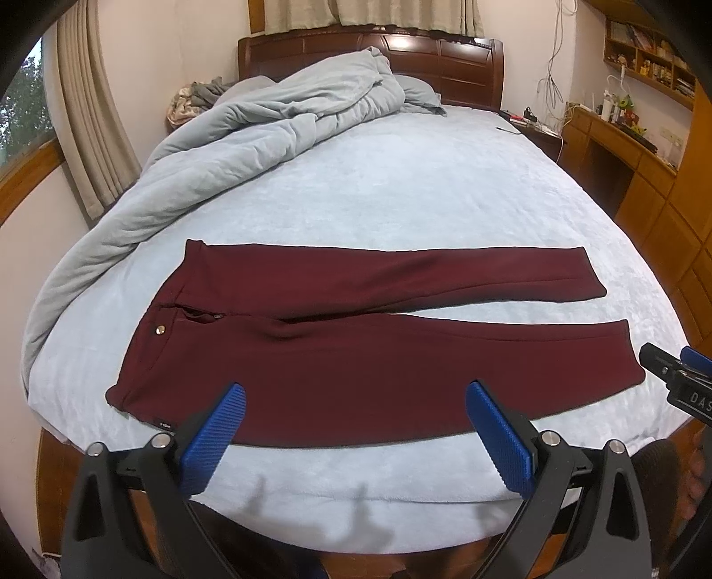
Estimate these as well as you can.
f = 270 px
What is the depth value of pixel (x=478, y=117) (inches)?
47.8 inches
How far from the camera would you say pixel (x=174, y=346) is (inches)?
15.5 inches
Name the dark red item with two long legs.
a pair of pants
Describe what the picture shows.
Dark red pants lie flat on a bed with a pale sheet and a pushed-aside grey quilt, with blue-padded gripper jaws in the foreground and wooden furniture to the right.
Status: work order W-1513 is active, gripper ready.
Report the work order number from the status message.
W-1513
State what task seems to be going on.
A garment laid flat on a bed seems to be about to be folded with a pair of grippers.
